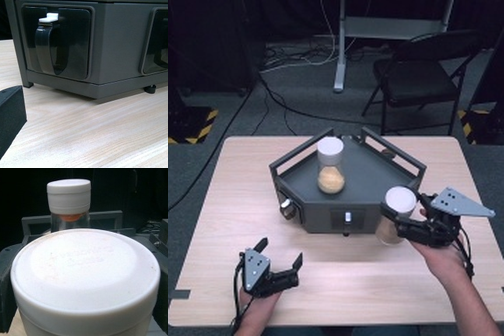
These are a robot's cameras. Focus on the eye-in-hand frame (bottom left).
| true distance the spot at (94, 283) to the jar located at (85, 284) | 0.3 cm |
| the spot at (138, 227)/the jar located at (85, 284) closer to camera | the jar located at (85, 284) |
| distance camera to the spot at (66, 262) | 7.7 cm |
| the spot at (39, 307) camera distance | 5.9 cm |
| the spot at (94, 283) depth | 6.8 cm |
| more distant: the spot at (136, 195) or the spot at (136, 267) | the spot at (136, 195) |
